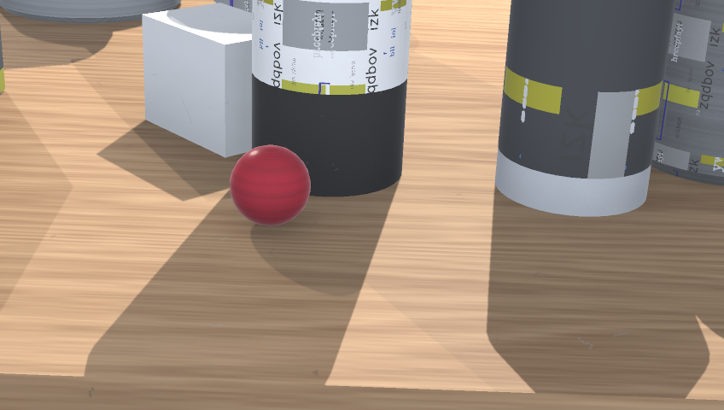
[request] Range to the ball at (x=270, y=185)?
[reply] Approximately 0.390 m.
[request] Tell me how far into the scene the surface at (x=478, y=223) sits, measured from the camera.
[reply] Approximately 0.417 m.
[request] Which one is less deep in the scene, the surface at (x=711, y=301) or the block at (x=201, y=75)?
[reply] The surface at (x=711, y=301).
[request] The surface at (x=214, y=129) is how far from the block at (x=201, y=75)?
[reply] Approximately 0.022 m.
